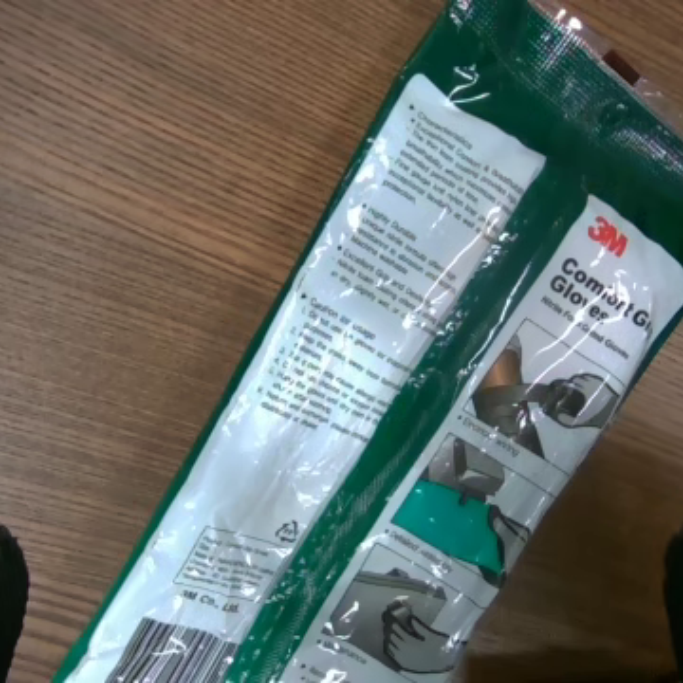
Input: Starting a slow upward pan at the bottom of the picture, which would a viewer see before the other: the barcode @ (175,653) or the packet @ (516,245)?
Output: the barcode
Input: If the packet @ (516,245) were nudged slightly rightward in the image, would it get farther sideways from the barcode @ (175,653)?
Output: yes
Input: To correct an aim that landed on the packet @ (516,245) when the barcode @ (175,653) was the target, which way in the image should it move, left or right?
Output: left
